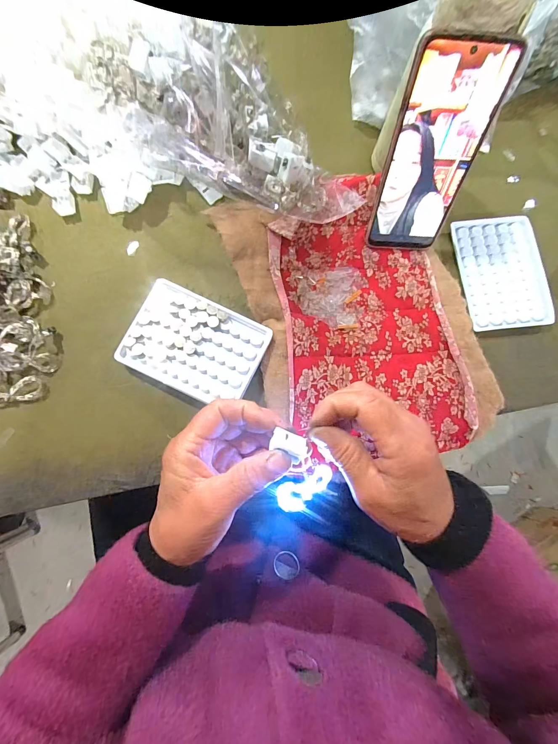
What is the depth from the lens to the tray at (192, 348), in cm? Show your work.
Edge pixels: (134, 317), (254, 376)
Actual size across the view ≈ 13.5 cm
Size in the image = √((254 − 134)² + (376 − 317)²) = 134 px
Focal length ≈ 320 px
Distance = focal length × actual size ÷ size in the image = 320 × 13.5 ÷ 134 = 32.2 cm
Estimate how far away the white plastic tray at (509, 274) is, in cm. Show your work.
Edge pixels: (490, 218), (515, 329)
Actual size across the view ≈ 12.8 cm
Size in the image = √((515 − 490)² + (329 − 218)²) = 114 px
Distance = focal length × actual size ÷ size in the image = 320 × 12.8 ÷ 114 = 35.9 cm
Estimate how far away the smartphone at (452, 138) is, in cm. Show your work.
Edge pixels: (477, 33), (381, 247)
Actual size across the view ≈ 21.7 cm
Size in the image = √((477 − 381)² + (247 − 33)²) = 235 px
Distance = focal length × actual size ÷ size in the image = 320 × 21.7 ÷ 235 = 29.5 cm
